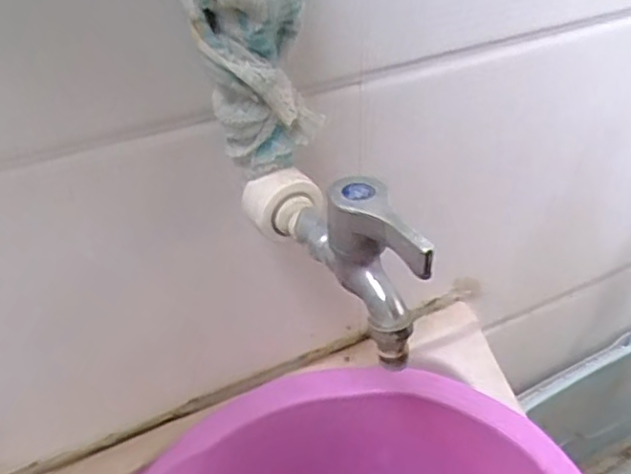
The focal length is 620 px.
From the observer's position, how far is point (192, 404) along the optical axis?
1.596 ft

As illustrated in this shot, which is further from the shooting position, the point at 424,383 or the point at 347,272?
the point at 424,383

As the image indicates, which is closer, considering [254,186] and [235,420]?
[254,186]

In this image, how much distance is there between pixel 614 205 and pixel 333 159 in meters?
0.408

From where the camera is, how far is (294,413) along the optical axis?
1.597 feet

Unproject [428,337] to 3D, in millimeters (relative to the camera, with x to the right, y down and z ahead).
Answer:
(97, 86, 536)

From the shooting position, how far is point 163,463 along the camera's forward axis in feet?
1.442

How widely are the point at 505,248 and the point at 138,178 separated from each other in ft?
1.345

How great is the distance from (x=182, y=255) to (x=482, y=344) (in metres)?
0.284

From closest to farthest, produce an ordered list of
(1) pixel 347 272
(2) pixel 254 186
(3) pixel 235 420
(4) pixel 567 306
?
(1) pixel 347 272 < (2) pixel 254 186 < (3) pixel 235 420 < (4) pixel 567 306

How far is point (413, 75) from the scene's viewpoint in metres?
0.434

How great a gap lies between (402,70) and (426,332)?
228mm

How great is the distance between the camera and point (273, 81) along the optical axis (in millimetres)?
320

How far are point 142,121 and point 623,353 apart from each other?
646mm

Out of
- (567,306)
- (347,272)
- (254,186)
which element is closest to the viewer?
(347,272)

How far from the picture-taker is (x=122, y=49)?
0.322 metres

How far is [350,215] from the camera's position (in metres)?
0.279

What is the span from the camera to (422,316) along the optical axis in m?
0.546

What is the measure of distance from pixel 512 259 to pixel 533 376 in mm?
250

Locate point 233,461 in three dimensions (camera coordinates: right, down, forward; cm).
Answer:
(-6.3, 17.3, 48.2)

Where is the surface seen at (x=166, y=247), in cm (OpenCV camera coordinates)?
(-9.8, 0.7, 41.1)

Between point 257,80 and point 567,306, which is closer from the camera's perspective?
point 257,80

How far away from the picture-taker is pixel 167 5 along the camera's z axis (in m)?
0.307
